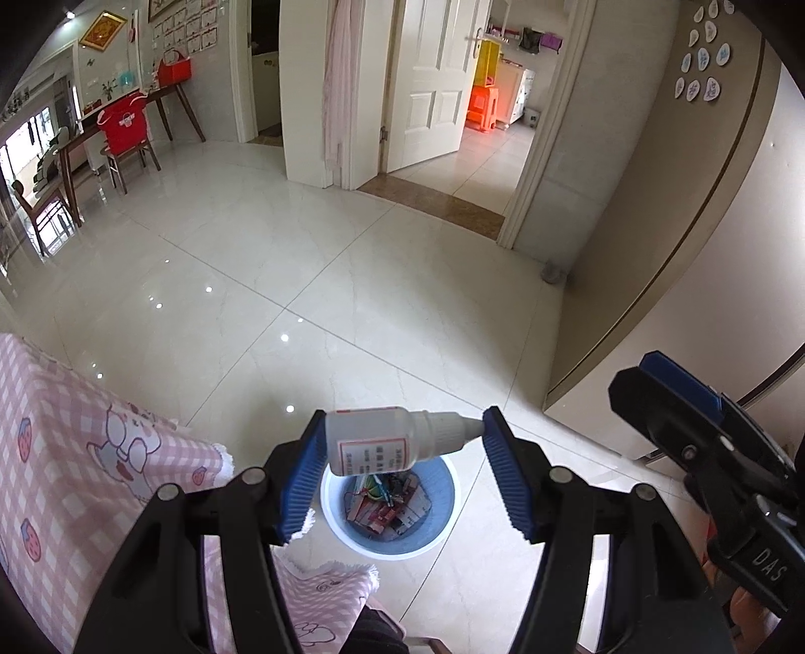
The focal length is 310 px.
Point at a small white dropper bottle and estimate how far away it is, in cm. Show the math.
Pixel: (388, 438)
Endpoints: (402, 406), (406, 470)
Apparent size = √((406 - 402)² + (470 - 406)²) = 64 px
Real size ≈ 2.1 cm
Distance from the camera = focal length · real size / apparent size = 310 · 2.1 / 64 = 10.2 cm
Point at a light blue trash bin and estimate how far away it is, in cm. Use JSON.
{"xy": [443, 523], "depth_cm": 50.1}
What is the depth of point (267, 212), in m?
1.355
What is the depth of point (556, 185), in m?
1.043
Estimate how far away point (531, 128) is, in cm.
311.0
